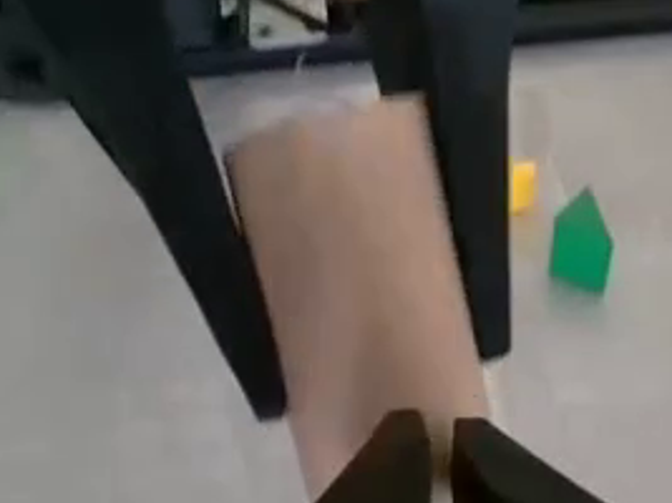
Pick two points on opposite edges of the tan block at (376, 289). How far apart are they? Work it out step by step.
Real size ≈ 2.8 cm
Edge pixels: (269, 315), (460, 269)
Apparent size = √((460 - 269)² + (315 - 269)²) = 196 px
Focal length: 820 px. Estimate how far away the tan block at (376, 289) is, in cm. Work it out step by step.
Distance = focal length · real size / apparent size = 820 · 2.8 / 196 = 11.7 cm
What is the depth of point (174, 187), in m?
0.113
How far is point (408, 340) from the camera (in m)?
0.110
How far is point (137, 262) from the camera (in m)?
0.410
